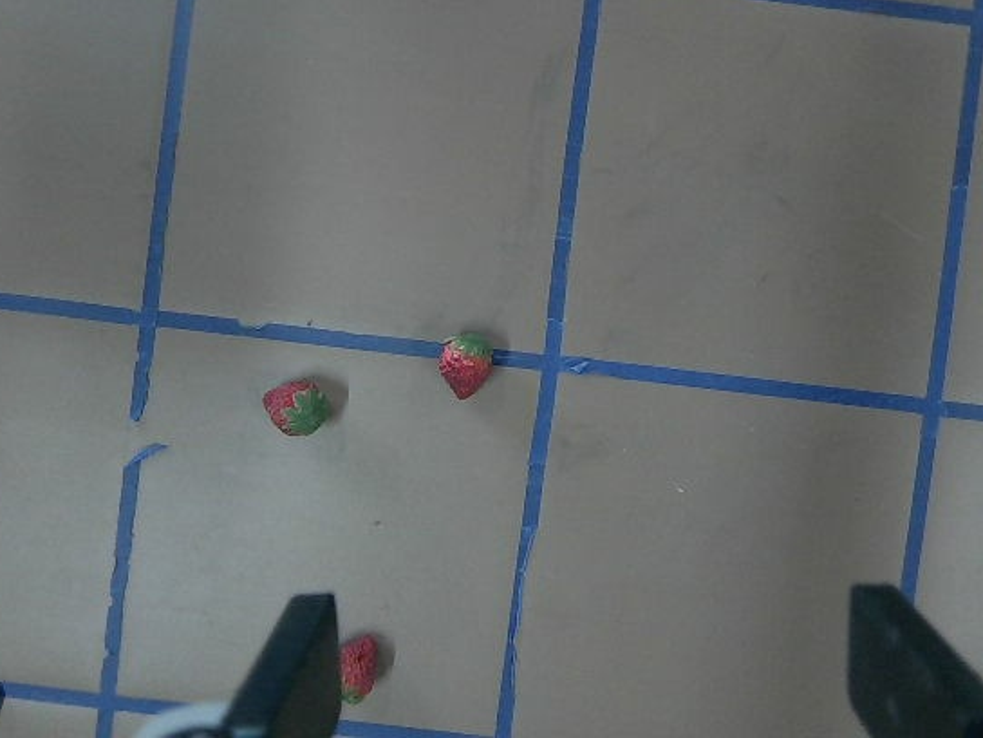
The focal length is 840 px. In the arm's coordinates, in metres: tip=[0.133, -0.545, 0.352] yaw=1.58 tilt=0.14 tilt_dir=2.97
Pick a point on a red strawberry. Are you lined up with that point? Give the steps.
Red strawberry: at (468, 353)
Spot straight below the gripper: (537, 423)
Error right in the image ~ -0.040 m
Error up in the image ~ 0.043 m
Image right, in the arm's axes = (cos(yaw), sin(yaw)) = (cos(1.58), sin(1.58)) = (-0.009, 1.000)
Image up, in the arm's axes = (-sin(yaw), cos(yaw)) = (-1.000, -0.009)
Move = error right * image right + error up * image up = -0.040 * (-0.009, 1.000) + 0.043 * (-1.000, -0.009) = (-0.043, -0.040) m
Target = tip + move = (0.133, -0.545) + (-0.043, -0.040) = (0.090, -0.585) m
Distance to move = sqrt((-0.043)**2 + (-0.040)**2) = 0.059 m
Lined up (within 0.02 m)? 0.059 >= 0.02, so no
